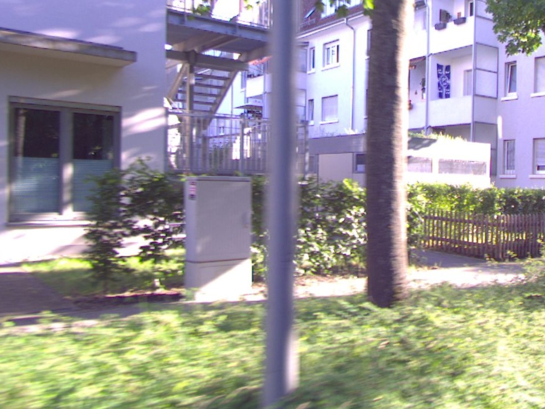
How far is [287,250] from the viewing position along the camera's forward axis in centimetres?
892

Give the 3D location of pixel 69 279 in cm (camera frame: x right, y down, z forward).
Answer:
(-248, 89, 793)

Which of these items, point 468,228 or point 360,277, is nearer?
point 360,277

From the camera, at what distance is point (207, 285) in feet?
23.9

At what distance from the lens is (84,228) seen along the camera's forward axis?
7.19 meters

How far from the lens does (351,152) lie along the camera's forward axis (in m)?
14.6

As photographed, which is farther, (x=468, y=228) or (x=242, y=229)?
(x=468, y=228)

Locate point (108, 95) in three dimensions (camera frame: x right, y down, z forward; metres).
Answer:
(-2.76, -1.82, 10.78)

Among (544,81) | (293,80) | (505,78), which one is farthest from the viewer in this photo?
(505,78)

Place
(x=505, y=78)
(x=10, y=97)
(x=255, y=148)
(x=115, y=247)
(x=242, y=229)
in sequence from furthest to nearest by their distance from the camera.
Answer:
(x=505, y=78) > (x=255, y=148) > (x=115, y=247) > (x=10, y=97) > (x=242, y=229)

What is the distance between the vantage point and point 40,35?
9.52m

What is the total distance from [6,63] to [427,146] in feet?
31.2

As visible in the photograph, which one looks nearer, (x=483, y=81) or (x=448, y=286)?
(x=448, y=286)

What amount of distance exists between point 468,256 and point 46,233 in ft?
24.5

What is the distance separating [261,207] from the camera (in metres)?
8.54

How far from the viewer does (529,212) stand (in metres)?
11.5

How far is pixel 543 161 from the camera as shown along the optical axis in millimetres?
21876

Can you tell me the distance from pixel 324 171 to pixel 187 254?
8.60m

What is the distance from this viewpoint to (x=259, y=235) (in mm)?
8397

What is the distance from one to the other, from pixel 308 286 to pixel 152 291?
1971 millimetres

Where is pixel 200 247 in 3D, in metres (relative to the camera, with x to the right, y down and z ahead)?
(-0.82, 0.49, 7.25)

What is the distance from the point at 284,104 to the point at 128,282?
6105 millimetres

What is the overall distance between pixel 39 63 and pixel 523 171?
1841 cm
